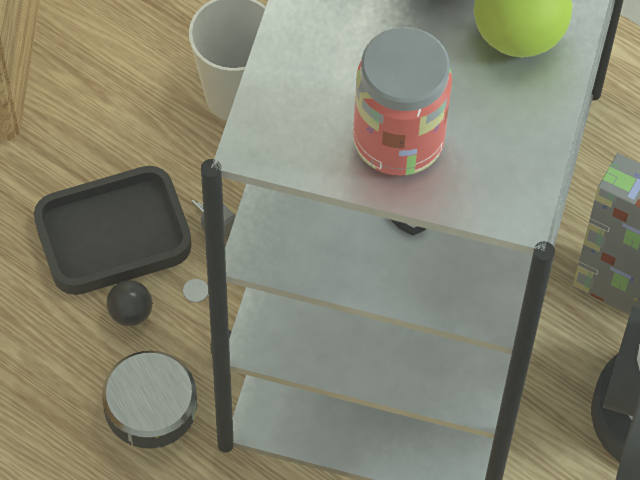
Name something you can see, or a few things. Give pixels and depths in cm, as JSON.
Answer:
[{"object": "coin", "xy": [195, 290], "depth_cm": 216.5}, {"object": "ball", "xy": [129, 303], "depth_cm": 211.5}]

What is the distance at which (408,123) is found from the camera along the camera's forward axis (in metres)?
1.572

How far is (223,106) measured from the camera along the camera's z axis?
7.298 ft

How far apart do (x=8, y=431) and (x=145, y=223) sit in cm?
24.3

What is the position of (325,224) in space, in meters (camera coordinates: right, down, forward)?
(0.004, -0.012, 1.812)

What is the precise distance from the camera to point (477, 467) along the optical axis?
81.84 inches

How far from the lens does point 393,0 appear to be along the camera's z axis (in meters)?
1.711

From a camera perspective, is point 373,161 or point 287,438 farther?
point 287,438

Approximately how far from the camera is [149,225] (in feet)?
7.202

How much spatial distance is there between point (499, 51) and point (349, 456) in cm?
52.3

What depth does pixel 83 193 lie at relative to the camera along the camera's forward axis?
219.7cm

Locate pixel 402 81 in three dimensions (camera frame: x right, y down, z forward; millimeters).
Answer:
(55, -107, 1558)

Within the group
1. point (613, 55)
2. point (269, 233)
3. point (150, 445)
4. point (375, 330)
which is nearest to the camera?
point (269, 233)

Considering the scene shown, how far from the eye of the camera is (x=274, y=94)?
167.2cm

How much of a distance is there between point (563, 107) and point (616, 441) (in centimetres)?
49.1

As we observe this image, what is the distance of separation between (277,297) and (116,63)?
0.418 meters

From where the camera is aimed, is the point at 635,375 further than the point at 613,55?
No

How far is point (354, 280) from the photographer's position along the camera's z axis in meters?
1.790
